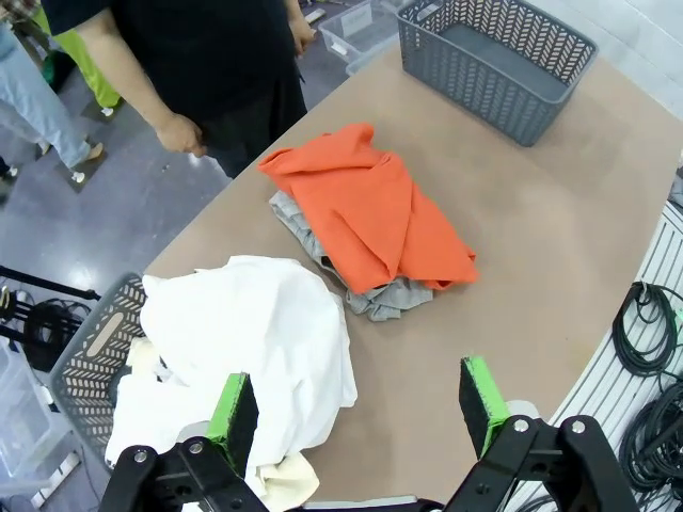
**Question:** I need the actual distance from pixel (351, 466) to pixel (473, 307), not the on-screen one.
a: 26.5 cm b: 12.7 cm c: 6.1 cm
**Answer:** a

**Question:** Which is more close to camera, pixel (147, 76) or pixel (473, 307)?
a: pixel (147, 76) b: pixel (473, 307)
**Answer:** b

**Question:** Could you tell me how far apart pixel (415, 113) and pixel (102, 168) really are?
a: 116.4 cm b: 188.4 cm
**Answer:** b

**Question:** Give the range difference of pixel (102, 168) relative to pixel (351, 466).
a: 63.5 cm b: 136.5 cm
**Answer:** b

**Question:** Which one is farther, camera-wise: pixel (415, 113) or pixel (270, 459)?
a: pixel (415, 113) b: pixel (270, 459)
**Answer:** a

